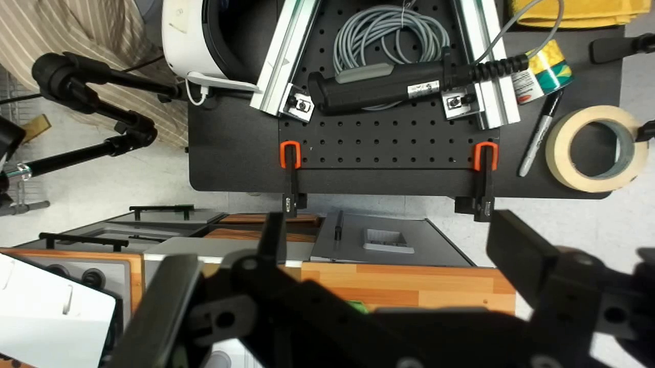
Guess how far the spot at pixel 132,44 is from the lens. ~30.7 inches.
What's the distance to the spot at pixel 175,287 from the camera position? ~3.8 inches.
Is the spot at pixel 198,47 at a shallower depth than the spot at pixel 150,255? Yes.
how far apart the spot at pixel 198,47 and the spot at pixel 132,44 ~15.5 inches.
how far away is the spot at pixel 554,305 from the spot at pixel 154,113 ~35.7 inches.
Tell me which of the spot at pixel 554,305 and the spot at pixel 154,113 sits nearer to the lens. The spot at pixel 554,305.
